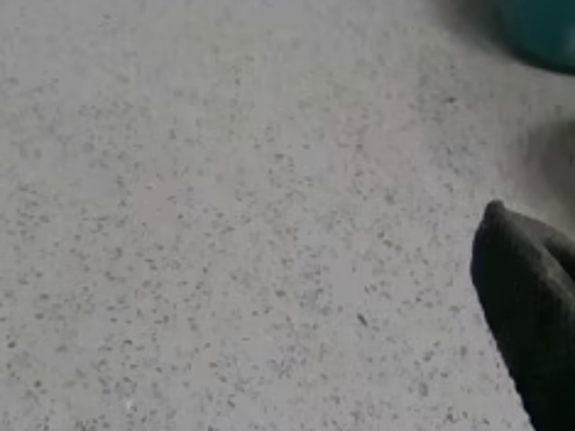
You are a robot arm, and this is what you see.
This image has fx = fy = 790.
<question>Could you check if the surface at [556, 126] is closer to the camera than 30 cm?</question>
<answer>no</answer>
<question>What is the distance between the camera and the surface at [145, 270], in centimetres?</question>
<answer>36.8</answer>
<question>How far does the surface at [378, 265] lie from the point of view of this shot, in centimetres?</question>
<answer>40.2</answer>
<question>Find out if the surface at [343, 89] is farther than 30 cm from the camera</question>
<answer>yes</answer>
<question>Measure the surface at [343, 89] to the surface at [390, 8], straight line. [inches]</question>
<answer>4.8</answer>
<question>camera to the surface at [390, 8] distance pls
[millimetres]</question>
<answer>609</answer>
